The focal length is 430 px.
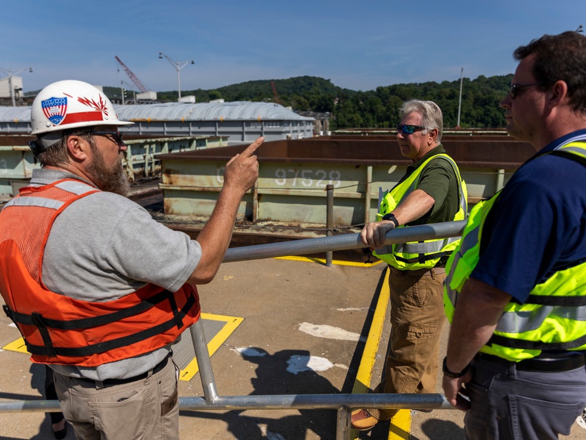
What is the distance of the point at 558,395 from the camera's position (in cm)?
131

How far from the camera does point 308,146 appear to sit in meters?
10.9

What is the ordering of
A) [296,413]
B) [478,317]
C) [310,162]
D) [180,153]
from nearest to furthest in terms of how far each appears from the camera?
[478,317] → [296,413] → [310,162] → [180,153]

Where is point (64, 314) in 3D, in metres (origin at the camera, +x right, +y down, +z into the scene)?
(-0.76, 0.31, 1.41)

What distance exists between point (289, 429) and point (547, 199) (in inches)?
96.6

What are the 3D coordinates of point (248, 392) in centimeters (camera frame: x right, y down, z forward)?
(-36, 136, 337)

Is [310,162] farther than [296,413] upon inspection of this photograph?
Yes

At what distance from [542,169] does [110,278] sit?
1.35m

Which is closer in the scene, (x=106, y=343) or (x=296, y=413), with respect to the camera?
(x=106, y=343)

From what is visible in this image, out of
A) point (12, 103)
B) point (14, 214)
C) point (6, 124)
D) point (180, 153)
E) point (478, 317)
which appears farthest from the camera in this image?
point (12, 103)

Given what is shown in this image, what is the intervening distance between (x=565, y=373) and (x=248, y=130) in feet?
63.0

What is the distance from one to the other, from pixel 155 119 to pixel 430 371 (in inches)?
839

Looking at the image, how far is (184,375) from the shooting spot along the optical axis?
3.61 m

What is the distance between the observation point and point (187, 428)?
9.75 feet

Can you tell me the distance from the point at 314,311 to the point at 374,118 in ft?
256

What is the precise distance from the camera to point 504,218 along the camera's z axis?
116 cm

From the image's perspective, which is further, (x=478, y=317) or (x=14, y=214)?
(x=14, y=214)

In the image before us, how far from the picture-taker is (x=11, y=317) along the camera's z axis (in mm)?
1571

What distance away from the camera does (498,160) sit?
9.41 m

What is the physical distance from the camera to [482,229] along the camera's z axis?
1.28m

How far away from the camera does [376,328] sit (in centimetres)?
420

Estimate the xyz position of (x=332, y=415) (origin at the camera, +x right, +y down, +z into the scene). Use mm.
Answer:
(285, 1411, 3065)

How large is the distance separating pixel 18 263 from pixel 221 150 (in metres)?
7.24
